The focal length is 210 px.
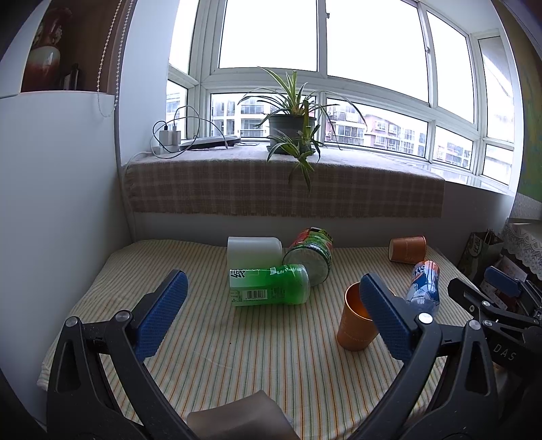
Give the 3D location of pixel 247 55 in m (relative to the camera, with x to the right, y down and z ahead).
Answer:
(-0.139, -0.919, 0.937)

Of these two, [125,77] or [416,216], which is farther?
[416,216]

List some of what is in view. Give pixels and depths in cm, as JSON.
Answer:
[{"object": "green-labelled jar", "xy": [310, 254], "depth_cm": 32.5}, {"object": "orange cup", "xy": [354, 325], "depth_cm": 20.4}, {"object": "green bottle", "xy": [269, 286], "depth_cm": 28.4}, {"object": "white container", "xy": [254, 250], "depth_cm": 34.9}]

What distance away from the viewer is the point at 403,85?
101.8cm

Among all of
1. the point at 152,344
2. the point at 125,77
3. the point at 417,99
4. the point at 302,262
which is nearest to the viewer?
the point at 152,344

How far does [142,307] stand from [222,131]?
1205mm

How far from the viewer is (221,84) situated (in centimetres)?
97.3

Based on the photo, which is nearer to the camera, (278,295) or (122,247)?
(278,295)

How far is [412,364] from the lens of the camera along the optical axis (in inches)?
1.61

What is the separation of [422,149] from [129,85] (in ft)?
5.551

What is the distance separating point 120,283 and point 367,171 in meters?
0.585

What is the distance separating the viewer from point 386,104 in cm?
104.0

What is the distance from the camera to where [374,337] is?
0.683 feet

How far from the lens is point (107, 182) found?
1.284ft

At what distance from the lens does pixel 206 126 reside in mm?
1072

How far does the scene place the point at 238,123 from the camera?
111.7 cm

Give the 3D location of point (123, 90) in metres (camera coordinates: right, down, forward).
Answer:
(-0.389, -0.327, 0.371)

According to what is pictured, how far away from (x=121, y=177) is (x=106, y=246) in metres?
0.180
